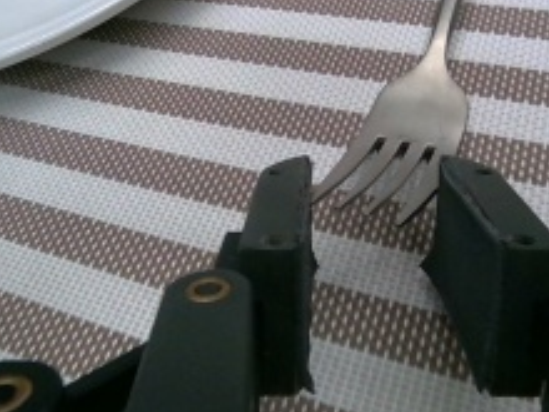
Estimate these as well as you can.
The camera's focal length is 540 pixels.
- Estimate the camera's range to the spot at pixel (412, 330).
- 4.1 inches.
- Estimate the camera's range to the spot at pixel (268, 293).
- 2.9 inches.
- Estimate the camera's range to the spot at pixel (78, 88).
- 6.4 inches.
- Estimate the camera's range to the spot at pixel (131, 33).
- 6.7 inches.
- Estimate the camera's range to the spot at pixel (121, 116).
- 6.1 inches.
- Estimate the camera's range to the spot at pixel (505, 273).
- 2.6 inches.
